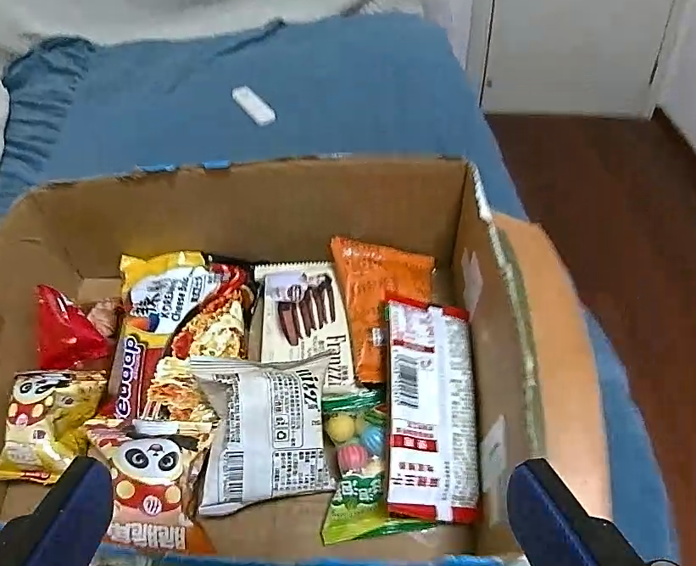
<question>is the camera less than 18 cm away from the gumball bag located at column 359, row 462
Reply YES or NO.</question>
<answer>NO</answer>
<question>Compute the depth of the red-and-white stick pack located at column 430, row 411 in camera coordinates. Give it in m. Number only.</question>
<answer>0.284</answer>
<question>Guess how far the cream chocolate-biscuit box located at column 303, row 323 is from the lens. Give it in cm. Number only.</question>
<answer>34.4</answer>
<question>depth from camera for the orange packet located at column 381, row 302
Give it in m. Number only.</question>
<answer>0.337</answer>
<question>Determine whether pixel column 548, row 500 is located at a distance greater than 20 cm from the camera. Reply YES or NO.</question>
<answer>NO</answer>
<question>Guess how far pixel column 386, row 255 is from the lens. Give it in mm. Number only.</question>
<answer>365</answer>
